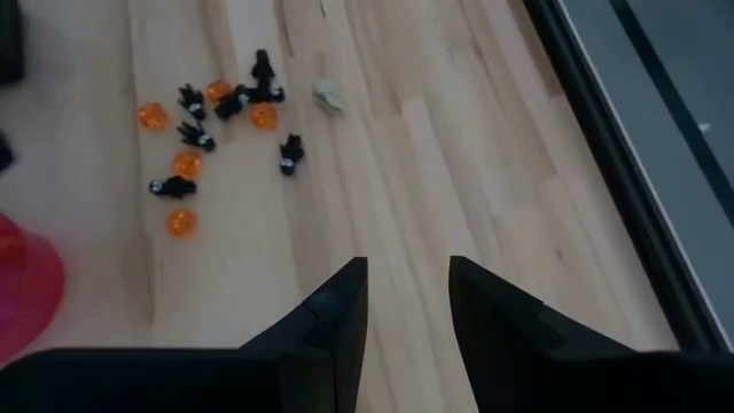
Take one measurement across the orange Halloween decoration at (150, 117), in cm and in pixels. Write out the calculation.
Real span: about 2.6 cm
Edges: (138, 117), (169, 117)
Span in the image = 169 - 138 = 31 px
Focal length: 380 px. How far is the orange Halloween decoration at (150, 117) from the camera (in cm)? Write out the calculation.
Distance from the camera = focal length * real span / span in the image = 380 * 2.6 / 31 = 31.9 cm
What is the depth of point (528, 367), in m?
0.063
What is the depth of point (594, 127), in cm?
33.5
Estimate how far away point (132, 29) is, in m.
0.360
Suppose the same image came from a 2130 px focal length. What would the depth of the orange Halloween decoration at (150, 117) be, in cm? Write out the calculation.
Distance from the camera = focal length * real span / span in the image = 2130 * 2.6 / 31 = 178.6 cm
